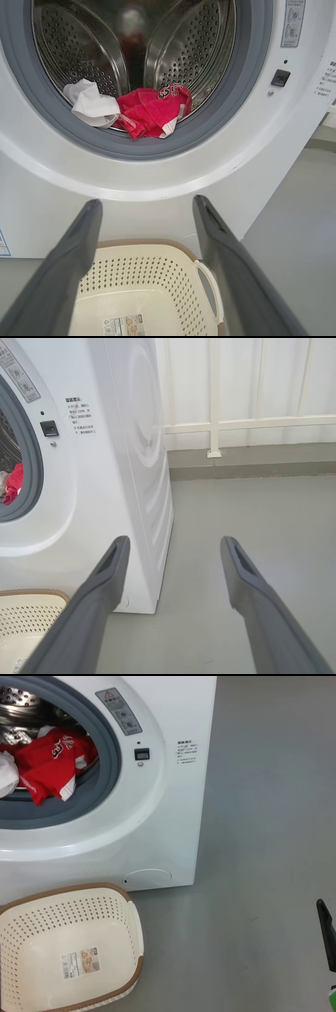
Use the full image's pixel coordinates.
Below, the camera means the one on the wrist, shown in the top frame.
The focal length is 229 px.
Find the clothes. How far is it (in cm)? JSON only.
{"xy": [144, 112], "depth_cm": 38.4}
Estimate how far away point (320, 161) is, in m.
1.118
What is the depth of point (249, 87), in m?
0.310
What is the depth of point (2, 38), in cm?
24.3
